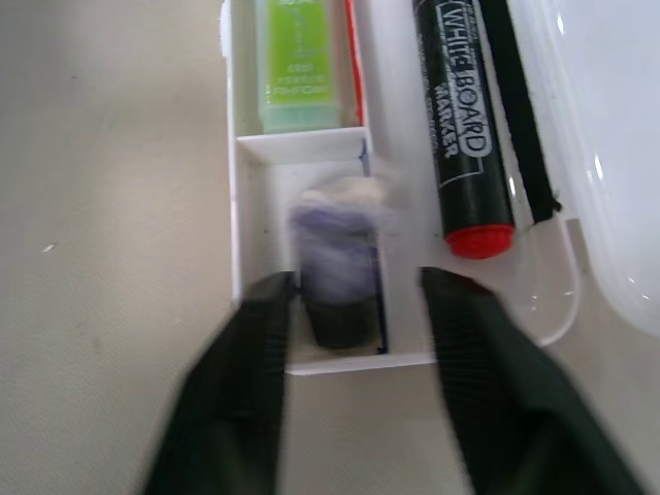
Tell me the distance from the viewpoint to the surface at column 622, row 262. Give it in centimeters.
10.4 cm

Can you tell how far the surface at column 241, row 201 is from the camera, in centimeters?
11.9 cm

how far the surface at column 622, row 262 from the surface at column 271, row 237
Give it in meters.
0.095 m

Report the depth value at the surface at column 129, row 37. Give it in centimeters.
14.7 cm

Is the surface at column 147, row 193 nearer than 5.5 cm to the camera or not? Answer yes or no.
no

